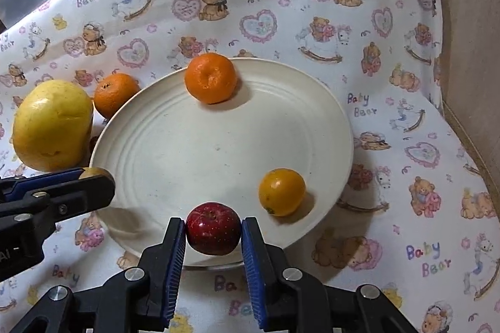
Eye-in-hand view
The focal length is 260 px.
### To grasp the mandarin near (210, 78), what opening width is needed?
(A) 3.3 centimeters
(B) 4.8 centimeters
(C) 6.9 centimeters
B

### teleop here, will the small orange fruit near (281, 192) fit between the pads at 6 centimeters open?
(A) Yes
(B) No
A

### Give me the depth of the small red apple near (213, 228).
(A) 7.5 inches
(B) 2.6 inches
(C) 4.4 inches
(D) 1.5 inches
C

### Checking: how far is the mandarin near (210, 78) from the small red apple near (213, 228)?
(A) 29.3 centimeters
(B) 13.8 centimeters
B

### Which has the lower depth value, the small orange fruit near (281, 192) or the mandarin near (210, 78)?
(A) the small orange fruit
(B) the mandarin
A

